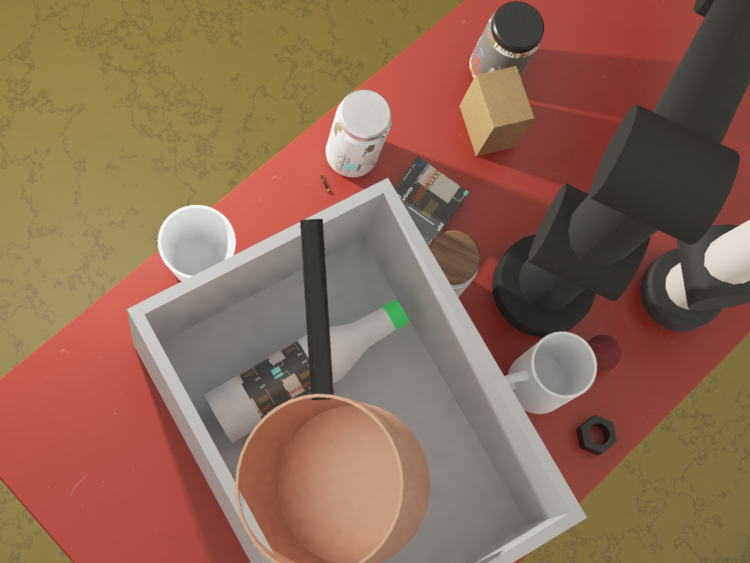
(1) depth from camera for the mug at pixel 555,370
(in metres) Number only.
Solution: 1.49
(2) Find the distance between the nut at pixel 606,431 and the ball at pixel 606,352. (in metres) Number only.
Solution: 0.09
(3) Guess how far the ball at pixel 606,352 is from the lens. (in metres) Number only.
Solution: 1.46
